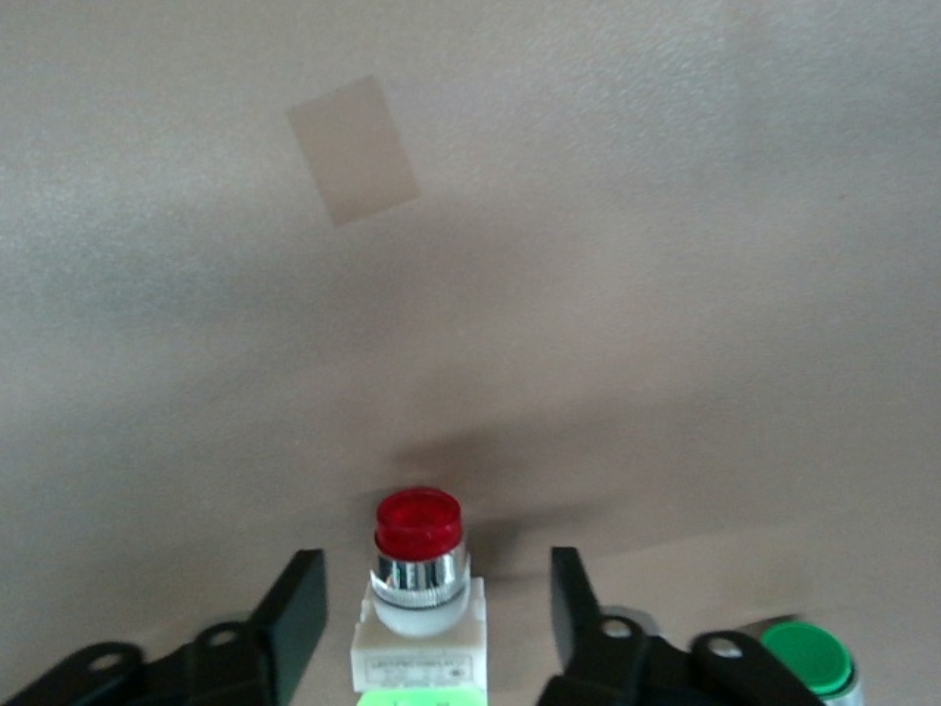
Prompt: Looking at the wrist feed, should the fingers be moved up or down to point at the red button at 419,528? Answer in a sentence.
Response: In the camera picture, the jaws need to travel toward the red button at 419,528 by going up.

Prompt: I need to line up with the red button at 419,528. How far sideways? Answer in a sentence.
Response: Centering the tool tip on the red button at 419,528 calls for a sideways translation of 4 millimeters left.

Prompt: From the tips of the fingers, how far forward along the approach axis is the green-capped button at 809,650? Answer in a sentence.
Response: The approach depth from the fingertips to the green-capped button at 809,650 is about 5 millimeters.

Prompt: What two moves in the plane at right angles to the fingers would put the TCP in line with the green-capped button at 809,650? Answer in a sentence.
Response: The alignment correction needed for the green-capped button at 809,650 in the tool frame is 112 millimeters right and 27 millimeters down.

